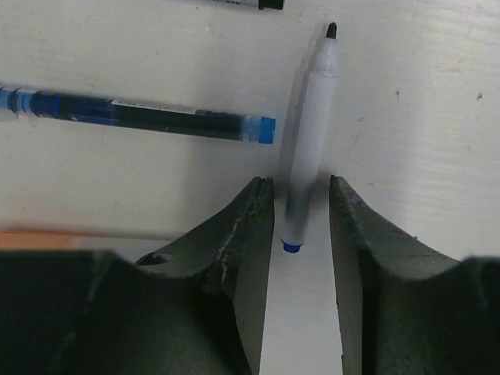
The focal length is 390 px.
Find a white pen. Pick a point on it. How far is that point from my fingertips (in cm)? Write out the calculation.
Where the fingertips would meet: at (300, 186), depth ≈ 14.9 cm
White pen: at (316, 105), depth ≈ 13.9 cm
Ahead = object depth - fingertip depth = 13.9 - 14.9 = -1.0 cm
Right of the fingertips ≈ 0.6 cm
Down from the fingertips ≈ -3.0 cm
Straight-line distance = √(ahead² + right² + down²) = √((-1.0)² + 0.6² + (-3.0)²) = 3.2 cm
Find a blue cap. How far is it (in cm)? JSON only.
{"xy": [292, 249], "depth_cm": 15.6}
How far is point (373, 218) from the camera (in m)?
0.101
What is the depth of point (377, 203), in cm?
15.4
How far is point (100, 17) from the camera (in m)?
0.132
